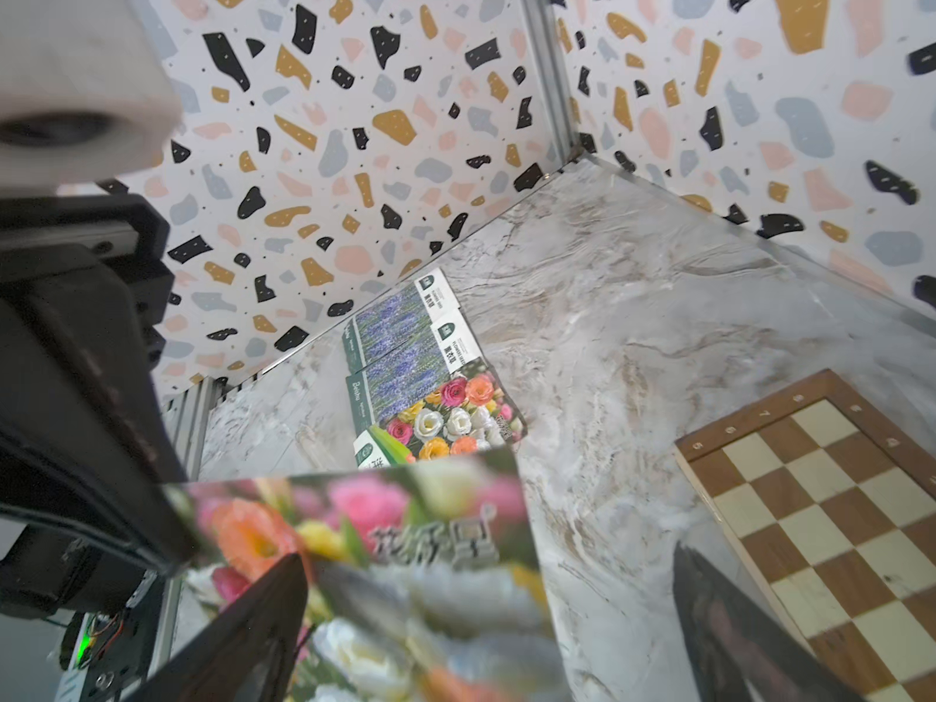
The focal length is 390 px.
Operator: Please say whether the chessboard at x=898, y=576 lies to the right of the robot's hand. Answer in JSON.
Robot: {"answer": true}
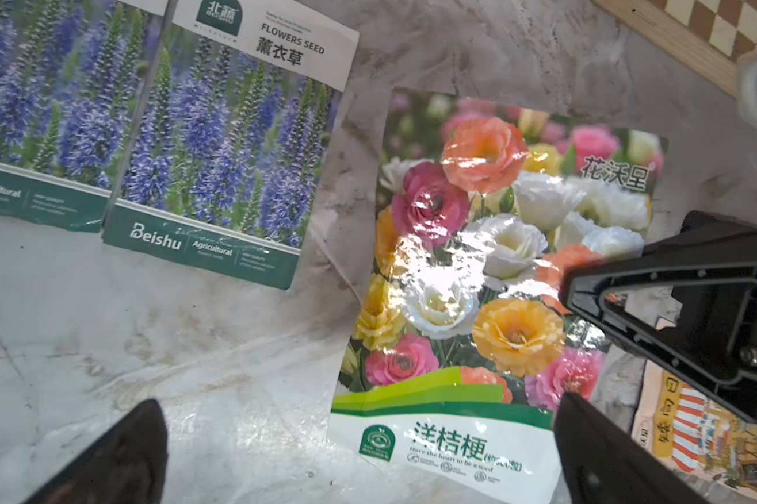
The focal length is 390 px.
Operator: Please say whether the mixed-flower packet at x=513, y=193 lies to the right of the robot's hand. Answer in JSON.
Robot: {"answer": true}
